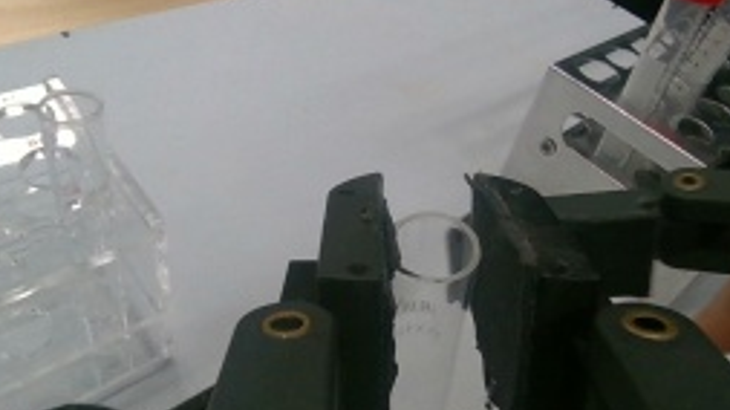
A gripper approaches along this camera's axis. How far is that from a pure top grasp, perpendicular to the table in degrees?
46
